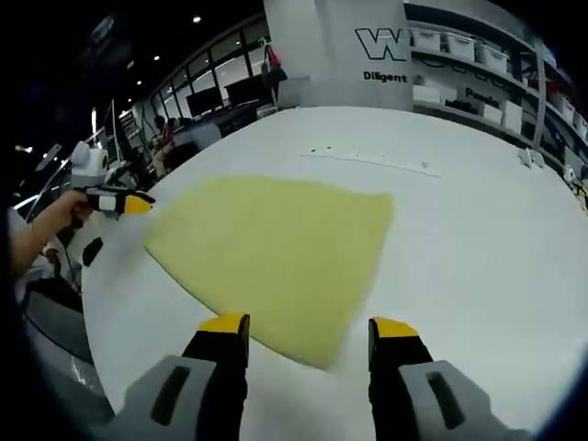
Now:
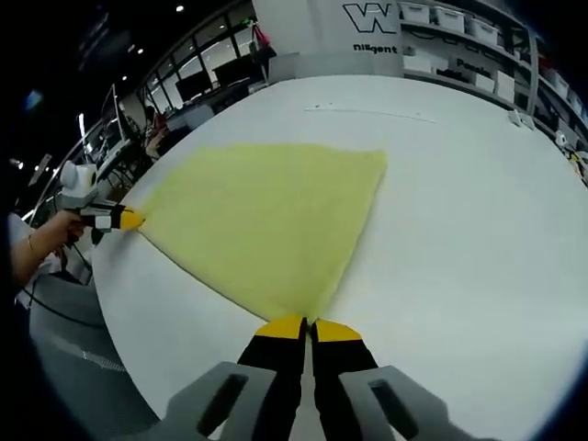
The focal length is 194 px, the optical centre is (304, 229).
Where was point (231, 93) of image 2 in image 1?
[240, 113]
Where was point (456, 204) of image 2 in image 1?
[455, 297]
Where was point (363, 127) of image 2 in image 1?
[365, 182]
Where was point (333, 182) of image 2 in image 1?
[319, 268]
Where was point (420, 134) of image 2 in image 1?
[428, 194]
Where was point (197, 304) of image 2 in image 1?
hidden
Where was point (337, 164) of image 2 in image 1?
[328, 242]
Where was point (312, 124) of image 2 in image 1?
[310, 174]
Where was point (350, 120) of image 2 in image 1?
[352, 172]
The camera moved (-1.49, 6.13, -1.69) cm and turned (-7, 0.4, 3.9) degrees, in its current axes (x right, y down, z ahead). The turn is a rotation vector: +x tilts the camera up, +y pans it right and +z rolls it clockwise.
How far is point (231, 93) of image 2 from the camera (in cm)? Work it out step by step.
Same point in image 1: (240, 113)
Lens distortion: too large to triangulate
Depth by eye: about 171.1 cm
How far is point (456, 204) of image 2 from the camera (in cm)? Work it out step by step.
Same point in image 1: (455, 297)
Lens distortion: too large to triangulate
Depth by eye: about 15.1 cm
